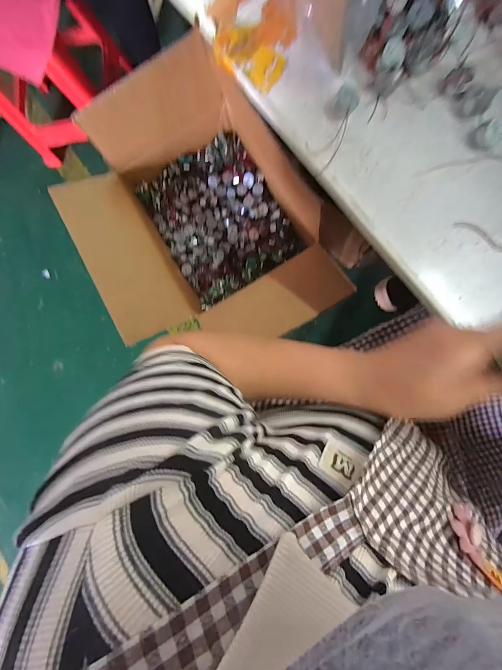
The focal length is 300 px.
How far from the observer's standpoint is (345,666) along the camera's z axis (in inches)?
2.38

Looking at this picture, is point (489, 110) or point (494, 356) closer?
point (494, 356)

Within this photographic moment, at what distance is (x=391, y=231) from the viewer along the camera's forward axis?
0.303 meters

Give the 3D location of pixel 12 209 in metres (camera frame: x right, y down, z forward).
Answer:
(-1.006, -0.526, 1.264)

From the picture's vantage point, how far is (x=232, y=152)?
65.6 centimetres

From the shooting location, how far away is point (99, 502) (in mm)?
127

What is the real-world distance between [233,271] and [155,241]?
0.569ft

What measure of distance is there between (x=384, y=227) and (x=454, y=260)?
2.91 inches

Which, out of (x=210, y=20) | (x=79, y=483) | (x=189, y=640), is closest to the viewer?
(x=189, y=640)

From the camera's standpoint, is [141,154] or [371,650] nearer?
[371,650]

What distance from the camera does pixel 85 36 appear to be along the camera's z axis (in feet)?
3.237

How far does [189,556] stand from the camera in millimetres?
122

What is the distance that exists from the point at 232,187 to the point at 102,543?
26.79 inches

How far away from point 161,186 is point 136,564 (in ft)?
2.330

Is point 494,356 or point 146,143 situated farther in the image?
point 146,143

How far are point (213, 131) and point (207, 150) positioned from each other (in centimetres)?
3.8

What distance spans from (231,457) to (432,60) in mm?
403

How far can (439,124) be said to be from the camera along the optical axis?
0.298m

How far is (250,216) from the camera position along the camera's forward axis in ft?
2.124

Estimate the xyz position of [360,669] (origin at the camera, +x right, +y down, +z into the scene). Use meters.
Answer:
(0.022, 0.067, 0.060)

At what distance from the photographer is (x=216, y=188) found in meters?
0.661

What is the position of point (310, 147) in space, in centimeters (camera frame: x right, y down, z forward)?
(6.3, -20.0, 32.0)

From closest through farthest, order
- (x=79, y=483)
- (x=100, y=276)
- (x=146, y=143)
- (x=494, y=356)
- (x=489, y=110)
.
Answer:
(x=79, y=483) < (x=494, y=356) < (x=489, y=110) < (x=100, y=276) < (x=146, y=143)
